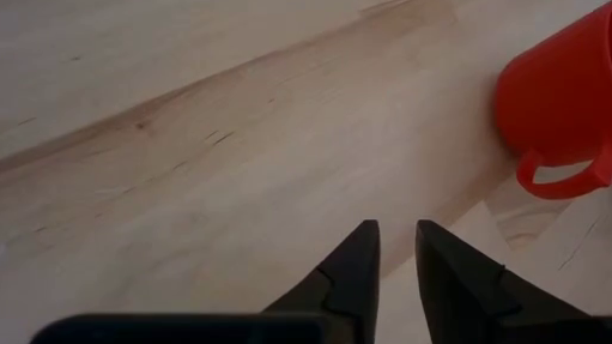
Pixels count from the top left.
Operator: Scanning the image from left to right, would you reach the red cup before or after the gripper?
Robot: after
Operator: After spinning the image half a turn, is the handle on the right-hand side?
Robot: no
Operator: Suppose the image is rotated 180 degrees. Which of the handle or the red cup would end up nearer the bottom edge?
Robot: the red cup
